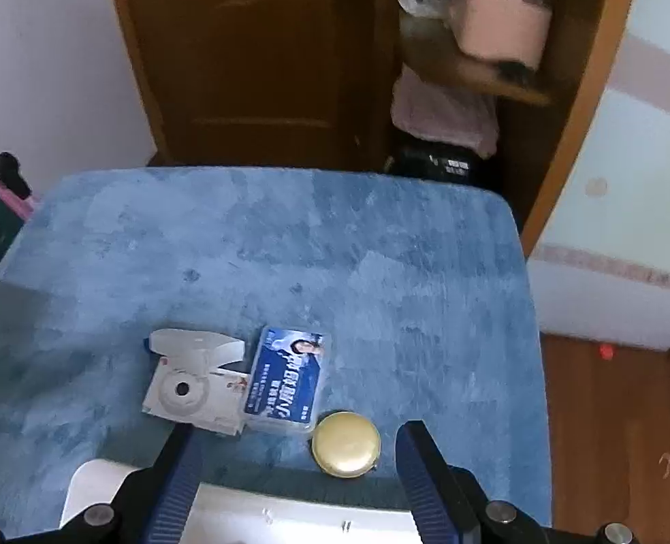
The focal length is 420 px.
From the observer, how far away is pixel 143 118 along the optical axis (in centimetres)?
141.2

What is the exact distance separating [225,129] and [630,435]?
1.719 metres

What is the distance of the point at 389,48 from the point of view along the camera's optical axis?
3.771ft

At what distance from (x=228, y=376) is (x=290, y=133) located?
1.301 meters

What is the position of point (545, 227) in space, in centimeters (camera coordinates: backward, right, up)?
(-81.8, 44.9, 10.4)

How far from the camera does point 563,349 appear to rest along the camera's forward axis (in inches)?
44.33

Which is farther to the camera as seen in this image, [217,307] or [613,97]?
[613,97]

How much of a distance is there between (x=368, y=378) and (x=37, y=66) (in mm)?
1147

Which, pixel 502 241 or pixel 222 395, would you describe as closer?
pixel 222 395

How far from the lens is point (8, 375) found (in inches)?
13.39

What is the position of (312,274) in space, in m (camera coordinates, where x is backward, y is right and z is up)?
(-0.423, -0.022, -0.003)

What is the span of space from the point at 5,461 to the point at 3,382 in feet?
0.301

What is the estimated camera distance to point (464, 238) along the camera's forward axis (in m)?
0.460

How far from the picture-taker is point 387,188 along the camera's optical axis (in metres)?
0.509

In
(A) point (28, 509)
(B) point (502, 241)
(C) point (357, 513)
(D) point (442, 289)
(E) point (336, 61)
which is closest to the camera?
(C) point (357, 513)

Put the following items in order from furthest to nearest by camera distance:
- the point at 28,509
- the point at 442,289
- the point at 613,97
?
the point at 613,97
the point at 442,289
the point at 28,509

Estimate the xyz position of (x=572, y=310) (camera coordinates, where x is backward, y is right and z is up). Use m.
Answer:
(-1.045, 0.669, -0.088)

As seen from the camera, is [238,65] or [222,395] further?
[238,65]

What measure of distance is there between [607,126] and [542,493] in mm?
650

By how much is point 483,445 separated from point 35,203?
789mm

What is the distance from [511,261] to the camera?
442 millimetres

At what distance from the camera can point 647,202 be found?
719 millimetres

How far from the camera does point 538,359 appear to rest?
1.203ft
